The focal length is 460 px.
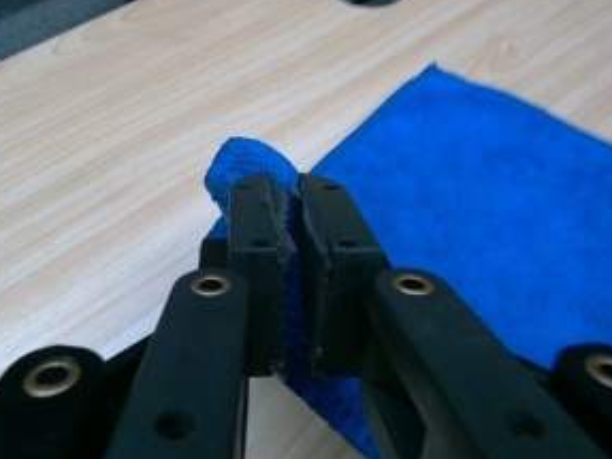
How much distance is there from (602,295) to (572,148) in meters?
0.077

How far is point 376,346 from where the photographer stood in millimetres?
80

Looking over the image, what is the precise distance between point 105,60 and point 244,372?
0.815 ft

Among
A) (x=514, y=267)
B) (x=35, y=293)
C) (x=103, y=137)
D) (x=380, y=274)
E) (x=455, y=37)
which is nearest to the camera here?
(x=380, y=274)

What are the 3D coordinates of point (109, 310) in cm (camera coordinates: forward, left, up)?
(17.7, 7.8, -3.2)

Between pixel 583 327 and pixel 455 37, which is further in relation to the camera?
pixel 455 37

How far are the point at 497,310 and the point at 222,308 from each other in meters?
0.148

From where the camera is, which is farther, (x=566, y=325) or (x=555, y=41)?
(x=555, y=41)

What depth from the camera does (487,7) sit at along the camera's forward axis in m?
0.299

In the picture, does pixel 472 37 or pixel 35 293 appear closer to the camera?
pixel 35 293

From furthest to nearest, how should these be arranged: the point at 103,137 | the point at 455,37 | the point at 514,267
the point at 455,37, the point at 103,137, the point at 514,267

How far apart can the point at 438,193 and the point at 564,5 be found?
17.9cm

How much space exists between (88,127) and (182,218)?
0.259ft

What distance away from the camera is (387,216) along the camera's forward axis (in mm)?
208

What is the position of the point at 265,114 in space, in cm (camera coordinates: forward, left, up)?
(23.9, 2.2, 6.0)

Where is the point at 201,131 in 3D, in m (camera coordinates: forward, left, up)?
(0.230, 0.053, 0.050)

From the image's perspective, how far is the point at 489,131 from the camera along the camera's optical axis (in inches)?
9.36

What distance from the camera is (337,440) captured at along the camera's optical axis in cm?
15.9

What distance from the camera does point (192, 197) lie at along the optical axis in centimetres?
20.8

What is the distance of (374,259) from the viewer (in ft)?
0.279

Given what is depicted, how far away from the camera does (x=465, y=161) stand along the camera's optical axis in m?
0.227

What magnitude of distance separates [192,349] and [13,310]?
153mm

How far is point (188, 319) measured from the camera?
0.219 ft
